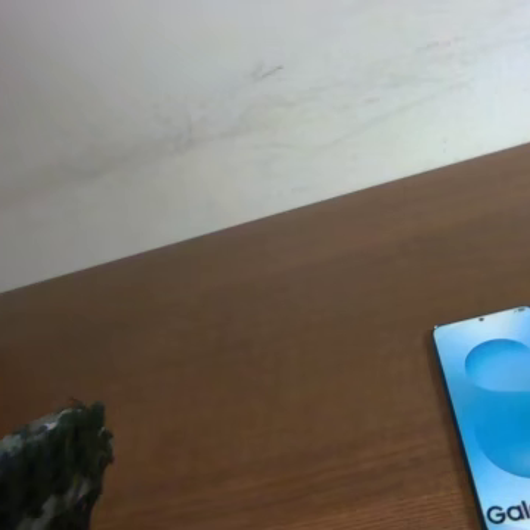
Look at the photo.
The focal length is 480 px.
Input: Is the phone @ 504,367 within a radius of 0.1 m around the gripper fingertips? (yes/no)
Output: No.
